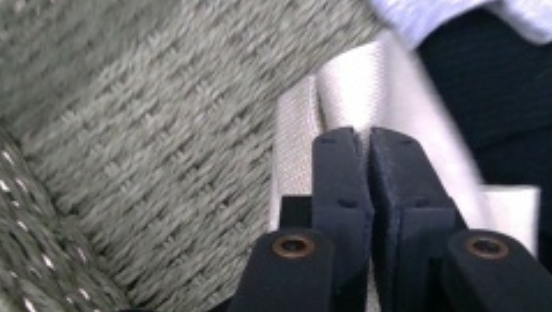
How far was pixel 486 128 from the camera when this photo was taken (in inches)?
6.87

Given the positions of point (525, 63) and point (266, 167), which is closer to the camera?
point (525, 63)

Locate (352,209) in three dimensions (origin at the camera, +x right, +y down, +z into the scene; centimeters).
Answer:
(1.3, 0.9, 8.5)

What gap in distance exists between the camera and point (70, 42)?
8.80 inches

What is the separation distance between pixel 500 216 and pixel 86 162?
167 mm

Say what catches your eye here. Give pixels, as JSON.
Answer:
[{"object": "cream cloth", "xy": [347, 91]}]

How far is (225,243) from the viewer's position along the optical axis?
0.208 metres

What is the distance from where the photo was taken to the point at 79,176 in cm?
22.1

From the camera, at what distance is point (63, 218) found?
215mm

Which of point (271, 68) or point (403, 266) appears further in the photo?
point (271, 68)

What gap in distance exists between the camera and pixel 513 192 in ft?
0.540

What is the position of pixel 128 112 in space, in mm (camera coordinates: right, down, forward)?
(-61, -18, 219)

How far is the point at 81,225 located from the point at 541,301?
0.196m

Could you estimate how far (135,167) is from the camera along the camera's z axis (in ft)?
0.711

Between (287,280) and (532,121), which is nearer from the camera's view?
(287,280)

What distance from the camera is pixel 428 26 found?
0.578 ft

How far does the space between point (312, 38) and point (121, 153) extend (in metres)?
0.093

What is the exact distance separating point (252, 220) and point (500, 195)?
0.096m
